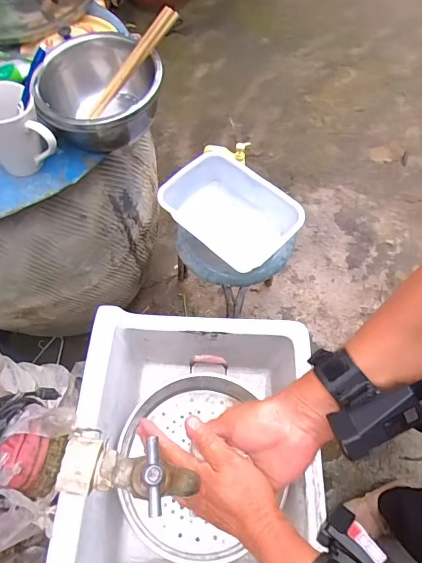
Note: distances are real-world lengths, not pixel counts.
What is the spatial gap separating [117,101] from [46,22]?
0.203m

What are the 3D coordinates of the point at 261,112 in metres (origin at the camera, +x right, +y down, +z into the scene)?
(0.209, -0.693, 1.573)

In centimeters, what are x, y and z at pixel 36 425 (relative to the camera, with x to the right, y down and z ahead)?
(-13.0, 10.7, 28.5)

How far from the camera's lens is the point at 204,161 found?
86.2cm

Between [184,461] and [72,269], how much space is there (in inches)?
19.48

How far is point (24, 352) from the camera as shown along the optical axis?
116.5 cm

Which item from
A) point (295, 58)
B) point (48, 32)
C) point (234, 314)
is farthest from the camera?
point (295, 58)

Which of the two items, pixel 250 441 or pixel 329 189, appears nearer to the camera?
pixel 250 441

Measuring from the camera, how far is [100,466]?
0.947 ft

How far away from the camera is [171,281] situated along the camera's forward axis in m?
1.292

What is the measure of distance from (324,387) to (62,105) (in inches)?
21.73

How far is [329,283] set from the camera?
1273 millimetres

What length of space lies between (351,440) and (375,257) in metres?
1.133

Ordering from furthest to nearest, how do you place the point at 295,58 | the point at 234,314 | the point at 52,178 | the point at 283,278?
1. the point at 295,58
2. the point at 283,278
3. the point at 234,314
4. the point at 52,178

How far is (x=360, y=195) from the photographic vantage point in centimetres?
143.8

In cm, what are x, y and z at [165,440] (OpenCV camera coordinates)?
(-4.7, 16.5, 39.6)

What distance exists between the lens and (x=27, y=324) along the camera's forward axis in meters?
0.868

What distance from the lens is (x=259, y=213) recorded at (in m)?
0.882

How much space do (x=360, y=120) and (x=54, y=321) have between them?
1.394 metres

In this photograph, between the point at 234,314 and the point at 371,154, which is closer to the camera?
the point at 234,314

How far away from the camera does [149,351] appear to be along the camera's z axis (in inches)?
33.76

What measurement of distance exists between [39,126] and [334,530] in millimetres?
576

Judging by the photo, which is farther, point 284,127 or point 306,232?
point 284,127
